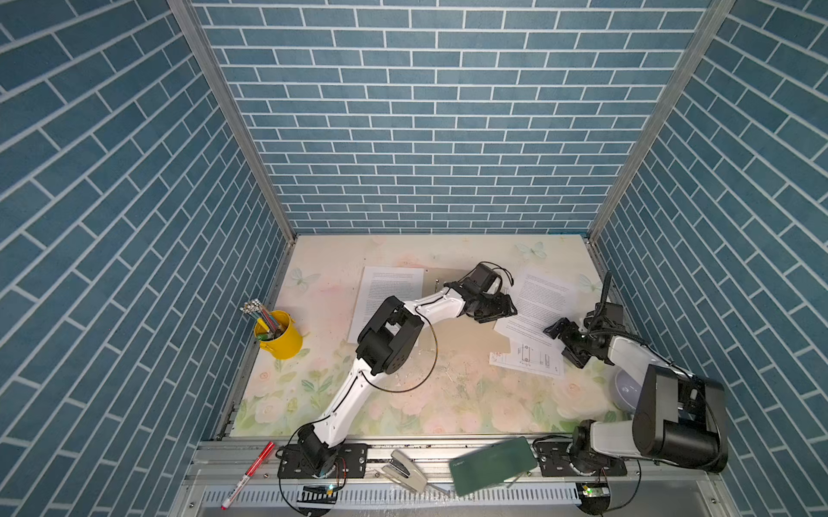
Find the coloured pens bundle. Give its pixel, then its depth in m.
(255, 307), 0.828 m
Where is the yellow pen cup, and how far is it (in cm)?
(277, 332), 83.9 cm
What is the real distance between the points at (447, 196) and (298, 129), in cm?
51.9
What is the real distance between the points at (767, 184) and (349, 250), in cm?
113.3
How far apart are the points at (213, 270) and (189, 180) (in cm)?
23.0
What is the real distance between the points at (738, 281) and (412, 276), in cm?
84.1
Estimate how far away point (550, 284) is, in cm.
110.1
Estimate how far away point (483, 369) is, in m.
0.901
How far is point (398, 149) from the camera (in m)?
1.004
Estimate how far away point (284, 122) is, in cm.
93.3
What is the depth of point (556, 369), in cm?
90.1
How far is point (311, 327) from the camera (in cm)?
98.8
